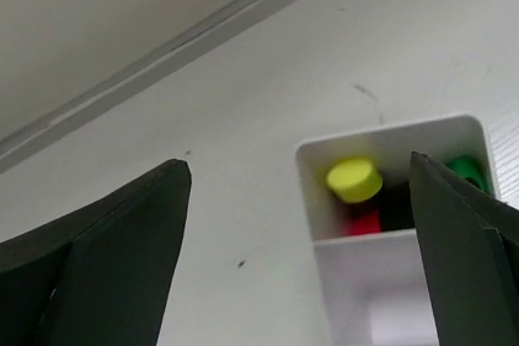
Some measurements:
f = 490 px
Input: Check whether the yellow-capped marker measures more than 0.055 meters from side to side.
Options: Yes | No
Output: No
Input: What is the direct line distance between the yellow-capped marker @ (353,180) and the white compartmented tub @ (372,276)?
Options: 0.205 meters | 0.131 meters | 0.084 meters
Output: 0.084 meters
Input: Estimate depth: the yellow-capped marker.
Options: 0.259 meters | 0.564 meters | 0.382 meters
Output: 0.259 meters
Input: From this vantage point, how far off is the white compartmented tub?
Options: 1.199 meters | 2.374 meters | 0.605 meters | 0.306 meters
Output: 0.306 meters
